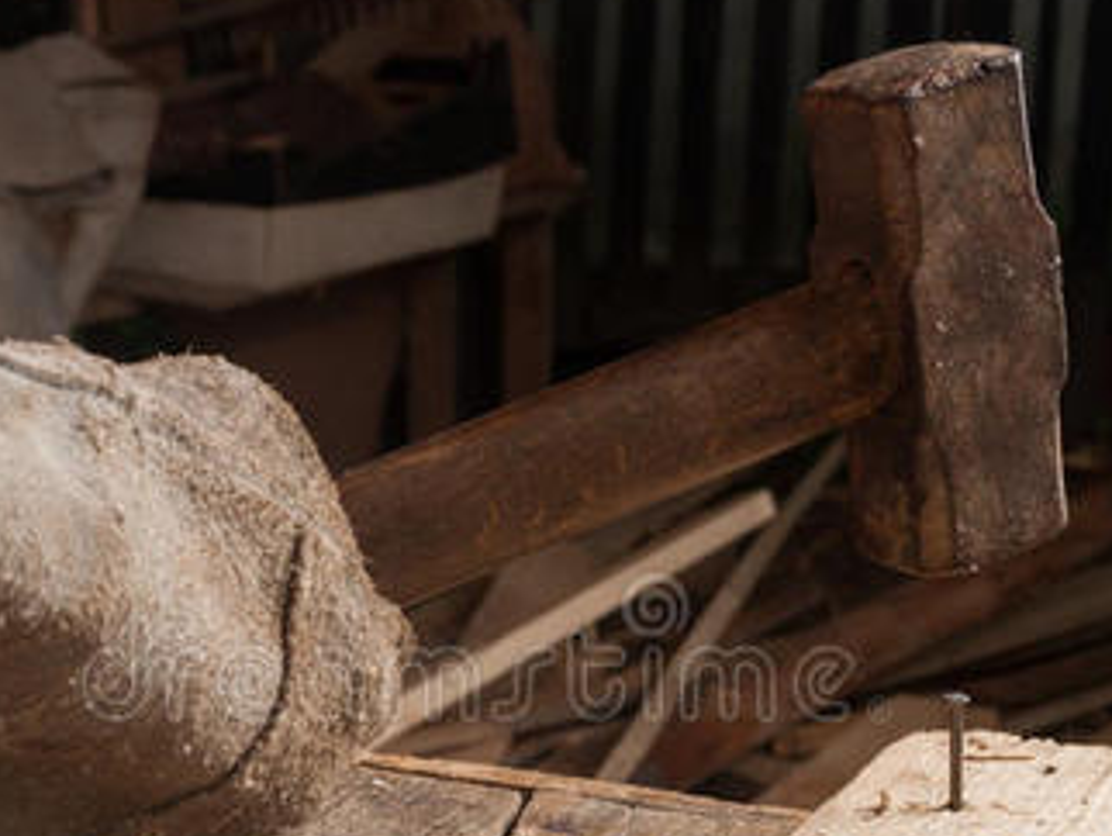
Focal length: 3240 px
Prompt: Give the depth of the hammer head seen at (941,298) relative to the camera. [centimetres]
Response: 82.4

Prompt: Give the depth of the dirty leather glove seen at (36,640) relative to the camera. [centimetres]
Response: 61.8

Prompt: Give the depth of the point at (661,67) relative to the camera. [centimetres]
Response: 234.4

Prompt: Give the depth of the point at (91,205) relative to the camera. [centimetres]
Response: 162.2

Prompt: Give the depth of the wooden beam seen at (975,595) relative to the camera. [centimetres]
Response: 170.7

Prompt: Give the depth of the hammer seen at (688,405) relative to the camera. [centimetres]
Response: 79.7

